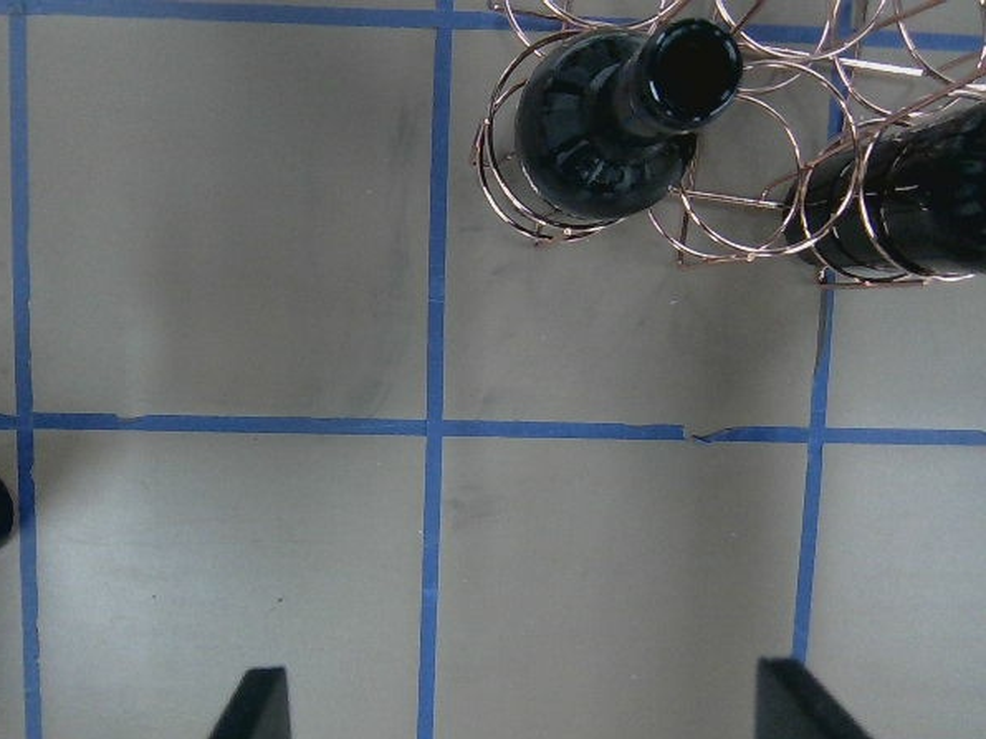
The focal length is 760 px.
In which direction and by how much should the end effector translate sideways to align with the bottle at <612, 108>? I need it in inches. Positive means right.
1.4
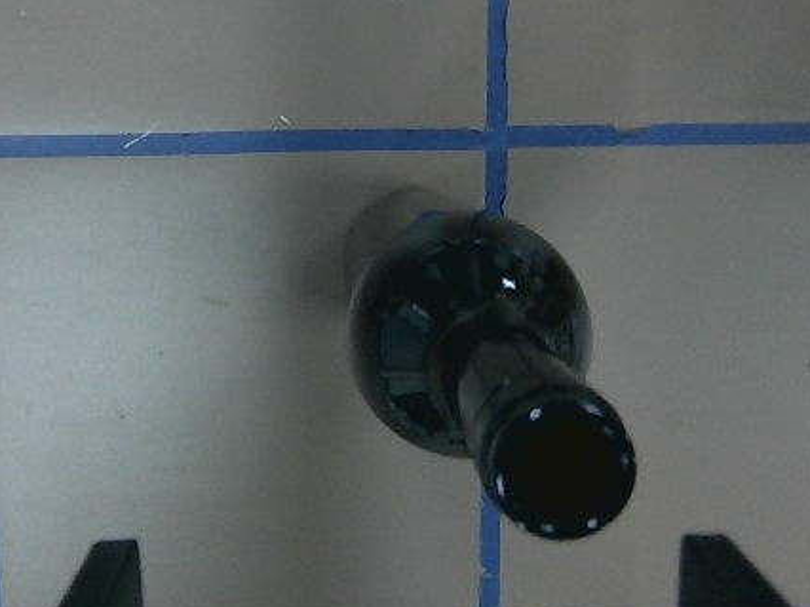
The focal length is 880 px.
In which direction and by how much should the end effector translate sideways to align with the bottle? I need it in inches. Use signs: + is right.
0.9
